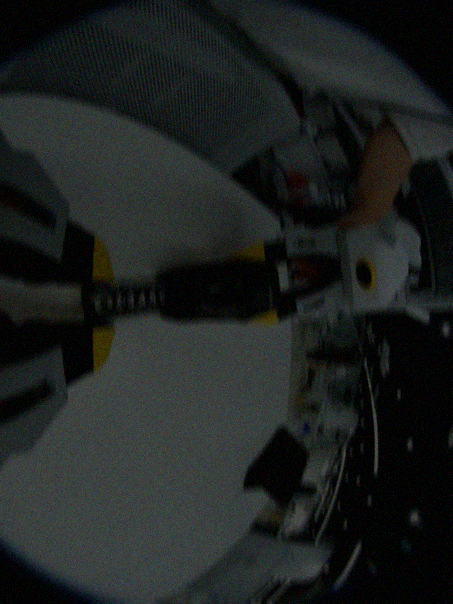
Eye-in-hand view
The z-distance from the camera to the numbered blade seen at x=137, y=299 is 0.130 m.
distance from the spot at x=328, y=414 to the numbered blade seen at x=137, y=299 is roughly 6.119 m
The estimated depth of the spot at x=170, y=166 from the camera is 0.174 m.
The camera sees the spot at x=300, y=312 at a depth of 0.198 m.
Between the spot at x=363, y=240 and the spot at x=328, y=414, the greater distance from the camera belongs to the spot at x=328, y=414.
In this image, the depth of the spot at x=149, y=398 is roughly 0.151 m.
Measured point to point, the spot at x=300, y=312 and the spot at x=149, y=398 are 0.170 m apart.
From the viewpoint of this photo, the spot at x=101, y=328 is 0.087 m away.
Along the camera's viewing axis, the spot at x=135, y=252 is 0.146 m out.
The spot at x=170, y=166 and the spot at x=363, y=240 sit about 0.205 m from each other.
